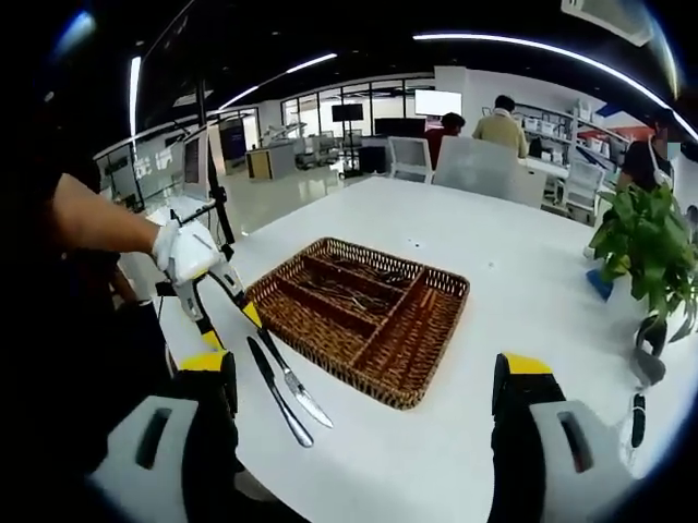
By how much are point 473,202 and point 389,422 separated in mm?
867

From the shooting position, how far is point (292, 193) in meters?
3.811

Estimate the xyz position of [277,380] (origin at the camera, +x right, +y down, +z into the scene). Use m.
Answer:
(-0.126, 0.191, 0.293)

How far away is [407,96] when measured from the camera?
476.5 cm

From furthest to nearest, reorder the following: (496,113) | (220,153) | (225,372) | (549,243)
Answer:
(220,153)
(496,113)
(549,243)
(225,372)

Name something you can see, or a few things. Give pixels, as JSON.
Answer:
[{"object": "tray", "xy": [360, 316]}, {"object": "potted plant", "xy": [644, 245]}]

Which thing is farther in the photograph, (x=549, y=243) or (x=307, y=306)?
(x=549, y=243)

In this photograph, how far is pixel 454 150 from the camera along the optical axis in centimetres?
108.2

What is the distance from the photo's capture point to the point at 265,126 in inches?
219.09

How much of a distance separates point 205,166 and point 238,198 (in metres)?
4.015

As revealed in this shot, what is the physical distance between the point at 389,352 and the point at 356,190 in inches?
33.09

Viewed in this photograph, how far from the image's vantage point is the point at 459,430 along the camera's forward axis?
0.688ft

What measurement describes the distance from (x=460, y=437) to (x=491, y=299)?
0.283m

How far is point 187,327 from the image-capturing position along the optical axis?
0.373m

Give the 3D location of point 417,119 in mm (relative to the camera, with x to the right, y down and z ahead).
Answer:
(1257, -3043, 4414)

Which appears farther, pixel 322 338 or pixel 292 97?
pixel 292 97

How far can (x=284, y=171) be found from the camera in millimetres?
4910

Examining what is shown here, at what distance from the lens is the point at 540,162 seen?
2304 mm
